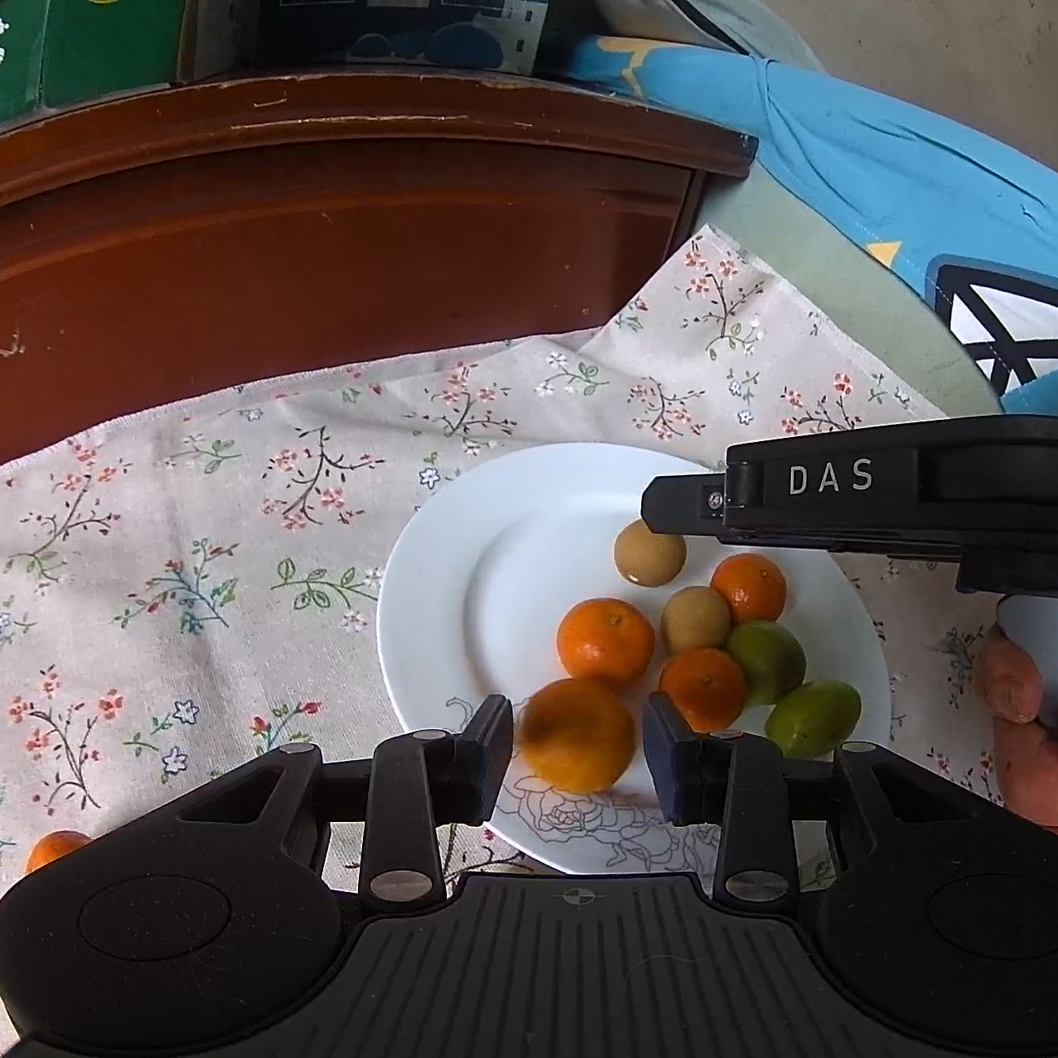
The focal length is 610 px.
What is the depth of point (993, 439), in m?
0.080
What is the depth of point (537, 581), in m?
0.241
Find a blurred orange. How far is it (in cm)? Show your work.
Position in the image: (578, 735)
Opposite edges: (527, 703), (627, 767)
Size in pixels = √((627 − 527)² + (767 − 703)²) = 119 px
Physical size ≈ 3.6 cm
Distance = focal length × physical size ÷ size in pixels = 610 × 3.6 ÷ 119 = 18.5 cm
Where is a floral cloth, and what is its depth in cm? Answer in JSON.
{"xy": [173, 505], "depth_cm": 22.0}
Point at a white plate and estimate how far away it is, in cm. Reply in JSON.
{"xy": [450, 587], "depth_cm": 22.3}
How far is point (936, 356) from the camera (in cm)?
25.2
